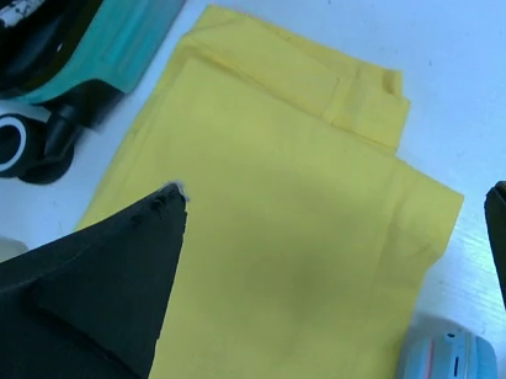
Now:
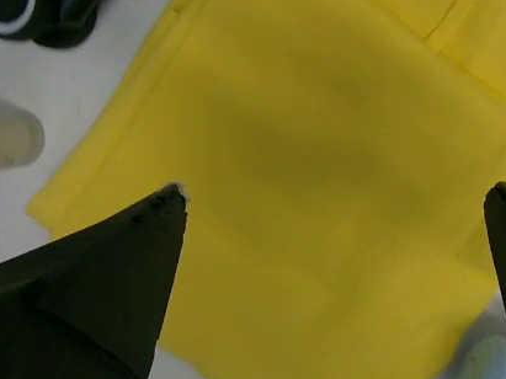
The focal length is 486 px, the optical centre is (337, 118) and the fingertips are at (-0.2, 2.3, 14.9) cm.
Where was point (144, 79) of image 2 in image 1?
[111, 186]
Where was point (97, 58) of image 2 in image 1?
[74, 184]
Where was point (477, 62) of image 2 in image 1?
[359, 124]
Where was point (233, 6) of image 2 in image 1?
[174, 119]
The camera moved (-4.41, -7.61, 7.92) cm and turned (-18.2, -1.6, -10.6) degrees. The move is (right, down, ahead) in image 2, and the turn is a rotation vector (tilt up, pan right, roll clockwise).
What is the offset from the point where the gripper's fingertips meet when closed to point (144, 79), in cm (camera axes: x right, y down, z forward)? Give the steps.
Same point in image 1: (111, 186)
Lens distortion: small
Without the rotation = (111, 186) rotated by (18.2, 1.6, 10.6) degrees = (129, -11)
Shift in y = -11 - 79 = -90 px
Pixels from centre = -11 - 118 = -129 px
Depth = (focal length * move down - pixels from centre * move ahead) / shift = (486 * (-7.61) - (-129) * 7.92) / (-90) = (-3698.46 - (-1021.68)) / (-90) = -2676.78 / (-90) = 29.7 cm
Right of the camera = (x - centre x) * depth / focal length = (144 - 337) * 29.7 / 486 = -11.8 cm
Down from the camera = (y - centre y) * depth / focal length = (79 - 118) * 29.7 / 486 = -2.4 cm
From the fingertips = (right, down, depth) - fingertips = (-11.8, -2.4, 29.7) - (-0.2, 2.3, 14.9) = (-11.6, -4.7, 14.8) cm
Between the fingers? no
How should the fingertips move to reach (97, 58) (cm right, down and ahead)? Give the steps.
Same point in image 1: (74, 184)
Lens distortion: small
Without the rotation = (74, 184) rotated by (18.2, 1.6, 10.6) degrees = (92, -20)
Shift in y = -20 - 58 = -78 px
Pixels from centre = -20 - 118 = -138 px
Depth = (focal length * move down - pixels from centre * move ahead) / shift = (486 * (-7.61) - (-138) * 7.92) / (-78) = (-3698.46 - (-1092.96)) / (-78) = -2605.5 / (-78) = 33.4 cm
Right of the camera ≈ -16.7 cm
Down from the camera ≈ -4.2 cm
From the fingertips = (right, down, depth) - fingertips = (-16.7, -4.2, 33.4) - (-0.2, 2.3, 14.9) = (-16.5, -6.5, 18.5) cm
Between the fingers? no
